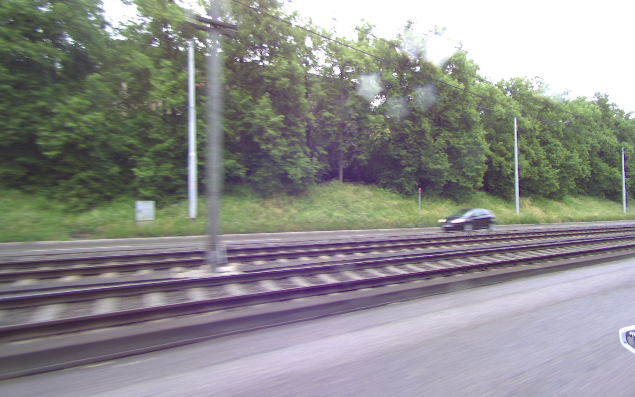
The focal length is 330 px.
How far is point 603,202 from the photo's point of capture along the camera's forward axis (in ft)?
171

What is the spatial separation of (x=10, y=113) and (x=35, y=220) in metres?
5.29

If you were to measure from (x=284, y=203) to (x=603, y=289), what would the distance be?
1857cm

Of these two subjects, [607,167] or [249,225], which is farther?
[607,167]

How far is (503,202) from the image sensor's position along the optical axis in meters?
36.8

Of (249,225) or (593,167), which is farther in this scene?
(593,167)

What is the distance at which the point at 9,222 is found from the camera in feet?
45.7

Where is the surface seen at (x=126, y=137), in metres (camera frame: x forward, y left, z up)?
(18.69, 11.10, 3.52)

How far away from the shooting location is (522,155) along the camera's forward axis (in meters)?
37.3

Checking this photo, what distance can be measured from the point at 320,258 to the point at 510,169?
35.6 m

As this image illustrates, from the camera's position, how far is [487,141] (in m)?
38.6

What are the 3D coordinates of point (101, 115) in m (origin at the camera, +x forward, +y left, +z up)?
(17.68, 11.85, 4.47)

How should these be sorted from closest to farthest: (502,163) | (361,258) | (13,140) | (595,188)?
(361,258) < (13,140) < (502,163) < (595,188)

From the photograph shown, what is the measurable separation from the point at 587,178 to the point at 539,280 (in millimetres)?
63265

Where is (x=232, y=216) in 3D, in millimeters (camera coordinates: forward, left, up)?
(18955, 5085, -850)

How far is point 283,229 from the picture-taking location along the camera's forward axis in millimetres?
19548

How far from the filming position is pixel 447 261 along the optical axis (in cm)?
905

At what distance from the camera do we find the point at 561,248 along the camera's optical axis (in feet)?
38.9

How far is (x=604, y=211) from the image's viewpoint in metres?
45.5

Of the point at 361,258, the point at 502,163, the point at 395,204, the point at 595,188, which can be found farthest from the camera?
the point at 595,188

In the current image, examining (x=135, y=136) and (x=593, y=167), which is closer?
(x=135, y=136)

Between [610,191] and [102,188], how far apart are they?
240ft

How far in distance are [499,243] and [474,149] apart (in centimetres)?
2300
